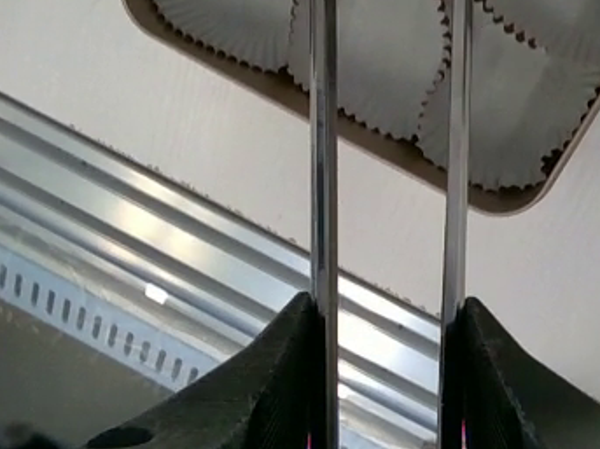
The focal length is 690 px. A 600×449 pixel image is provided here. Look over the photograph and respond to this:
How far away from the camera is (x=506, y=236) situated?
1.027ft

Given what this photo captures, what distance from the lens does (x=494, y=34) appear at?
9.92 inches

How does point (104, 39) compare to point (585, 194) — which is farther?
point (104, 39)

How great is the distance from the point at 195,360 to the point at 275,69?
0.20 meters

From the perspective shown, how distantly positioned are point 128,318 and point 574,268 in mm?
257

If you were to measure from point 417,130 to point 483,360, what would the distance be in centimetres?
18.8

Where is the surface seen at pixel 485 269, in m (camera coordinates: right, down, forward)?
(0.090, 0.022, 0.324)

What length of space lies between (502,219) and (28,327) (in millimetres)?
306

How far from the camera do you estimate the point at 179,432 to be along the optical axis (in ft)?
0.26

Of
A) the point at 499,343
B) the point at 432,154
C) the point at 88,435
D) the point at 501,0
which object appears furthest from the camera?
the point at 88,435

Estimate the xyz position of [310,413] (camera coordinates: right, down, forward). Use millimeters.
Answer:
(2, 31, 115)

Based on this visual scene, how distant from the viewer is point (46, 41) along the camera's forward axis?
36.7cm

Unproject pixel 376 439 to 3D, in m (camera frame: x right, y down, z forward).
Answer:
(0.044, 0.122, 0.388)

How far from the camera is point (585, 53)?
0.790 feet

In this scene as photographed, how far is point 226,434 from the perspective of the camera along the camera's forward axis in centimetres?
7.6

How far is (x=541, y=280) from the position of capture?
0.32 m

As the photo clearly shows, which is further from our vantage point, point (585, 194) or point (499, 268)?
point (499, 268)

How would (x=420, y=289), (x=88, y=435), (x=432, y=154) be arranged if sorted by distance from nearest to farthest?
(x=432, y=154) → (x=420, y=289) → (x=88, y=435)

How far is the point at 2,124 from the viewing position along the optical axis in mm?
401

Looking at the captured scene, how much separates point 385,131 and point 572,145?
0.08 meters

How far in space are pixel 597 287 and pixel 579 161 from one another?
6.3cm

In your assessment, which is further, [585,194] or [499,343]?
[585,194]

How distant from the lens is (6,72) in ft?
1.26
